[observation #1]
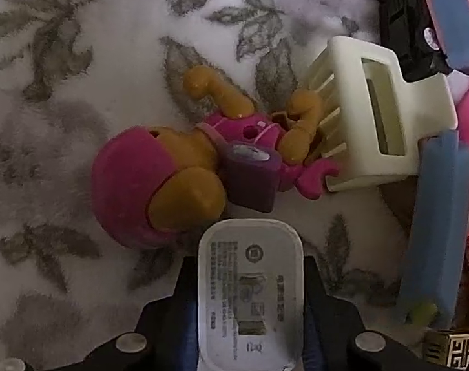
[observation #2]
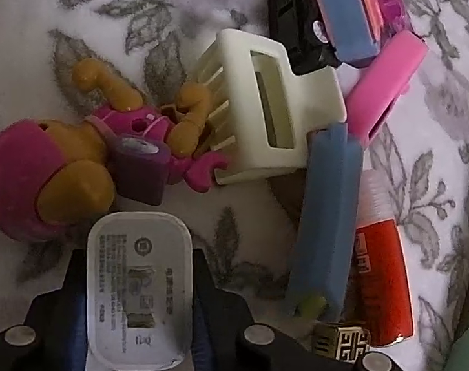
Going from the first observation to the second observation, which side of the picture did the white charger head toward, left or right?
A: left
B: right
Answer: A
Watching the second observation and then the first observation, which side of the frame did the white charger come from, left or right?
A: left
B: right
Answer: A
